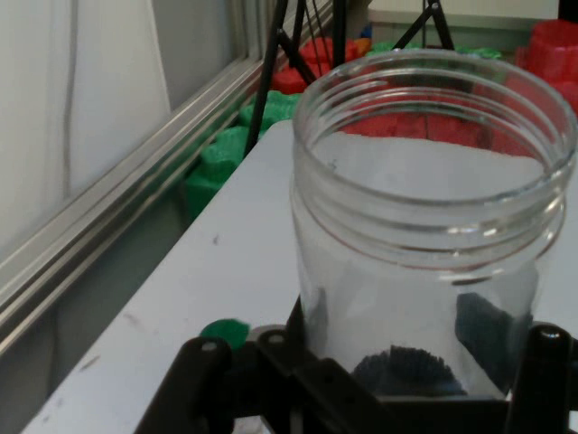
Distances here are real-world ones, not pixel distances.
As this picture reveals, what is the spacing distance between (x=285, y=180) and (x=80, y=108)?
0.938 ft

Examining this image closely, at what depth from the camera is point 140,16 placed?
80.7cm

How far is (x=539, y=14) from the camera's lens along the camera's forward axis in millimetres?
1157

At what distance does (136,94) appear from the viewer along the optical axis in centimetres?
82.9

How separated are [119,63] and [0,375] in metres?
0.439

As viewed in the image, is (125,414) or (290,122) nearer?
(125,414)

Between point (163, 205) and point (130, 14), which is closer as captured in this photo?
point (130, 14)

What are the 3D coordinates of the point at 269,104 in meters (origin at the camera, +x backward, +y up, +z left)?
(-1.004, 0.207, 0.036)

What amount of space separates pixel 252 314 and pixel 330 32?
1.127 meters

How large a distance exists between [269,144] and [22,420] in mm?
496

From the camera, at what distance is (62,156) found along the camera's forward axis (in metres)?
0.707

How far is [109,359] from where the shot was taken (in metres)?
0.472

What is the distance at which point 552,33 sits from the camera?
74.7 cm

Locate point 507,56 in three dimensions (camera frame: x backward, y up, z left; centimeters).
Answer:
(-116.0, 33.8, -45.8)

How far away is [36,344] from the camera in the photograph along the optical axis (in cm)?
71.8

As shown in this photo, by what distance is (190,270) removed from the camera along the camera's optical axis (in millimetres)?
561

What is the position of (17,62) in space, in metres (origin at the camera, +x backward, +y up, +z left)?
(-0.617, 0.173, 0.304)

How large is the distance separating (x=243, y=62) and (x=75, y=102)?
0.457m

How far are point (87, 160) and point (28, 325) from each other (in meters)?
0.252

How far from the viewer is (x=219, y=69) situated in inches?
41.83

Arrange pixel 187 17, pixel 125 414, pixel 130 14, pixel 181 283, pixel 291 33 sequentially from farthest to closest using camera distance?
pixel 291 33 → pixel 187 17 → pixel 130 14 → pixel 181 283 → pixel 125 414

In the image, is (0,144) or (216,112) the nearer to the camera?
(0,144)

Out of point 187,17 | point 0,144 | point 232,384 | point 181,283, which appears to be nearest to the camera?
point 232,384
